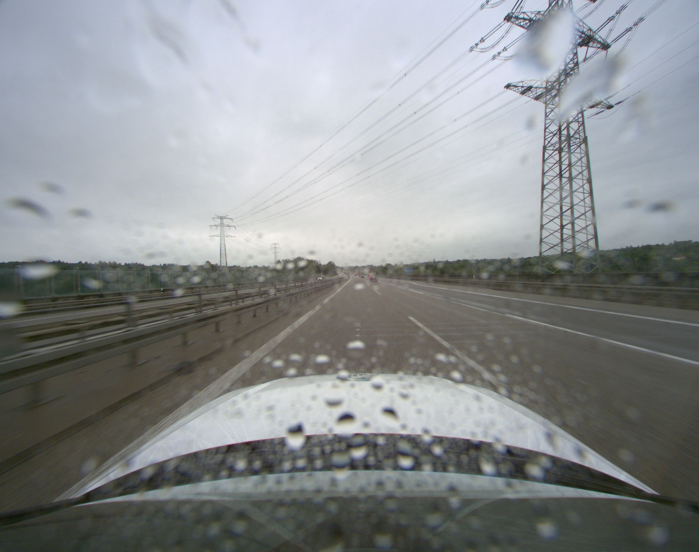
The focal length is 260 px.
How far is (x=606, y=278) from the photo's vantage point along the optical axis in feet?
52.8

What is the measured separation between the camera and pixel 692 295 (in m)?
12.0

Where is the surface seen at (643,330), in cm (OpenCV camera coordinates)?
(738, 140, 666)

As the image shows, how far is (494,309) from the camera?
36.5 ft

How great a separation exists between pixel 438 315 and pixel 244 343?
6.90 meters

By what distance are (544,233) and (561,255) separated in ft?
21.6

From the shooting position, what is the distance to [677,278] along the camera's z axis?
1253cm

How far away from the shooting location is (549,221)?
1941 inches

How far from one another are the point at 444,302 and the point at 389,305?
11.7 ft

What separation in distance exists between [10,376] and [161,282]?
38021mm

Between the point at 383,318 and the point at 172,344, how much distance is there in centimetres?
614

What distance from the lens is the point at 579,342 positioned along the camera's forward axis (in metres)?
5.64

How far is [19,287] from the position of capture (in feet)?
64.5

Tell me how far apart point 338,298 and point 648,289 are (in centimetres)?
1639

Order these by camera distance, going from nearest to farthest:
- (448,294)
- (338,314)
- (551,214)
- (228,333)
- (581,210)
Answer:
(228,333) → (338,314) → (448,294) → (581,210) → (551,214)

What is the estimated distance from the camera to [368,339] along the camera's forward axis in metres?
6.33

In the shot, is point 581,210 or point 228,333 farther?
point 581,210

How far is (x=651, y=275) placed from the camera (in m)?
13.7

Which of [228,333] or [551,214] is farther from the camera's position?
[551,214]

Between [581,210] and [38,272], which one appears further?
[581,210]

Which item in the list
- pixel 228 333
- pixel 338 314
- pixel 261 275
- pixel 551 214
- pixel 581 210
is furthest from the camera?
pixel 261 275

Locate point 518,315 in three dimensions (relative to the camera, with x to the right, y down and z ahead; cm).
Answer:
(595, 147, 950)

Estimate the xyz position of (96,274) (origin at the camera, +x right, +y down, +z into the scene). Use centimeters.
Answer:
(-2534, 2, 2573)
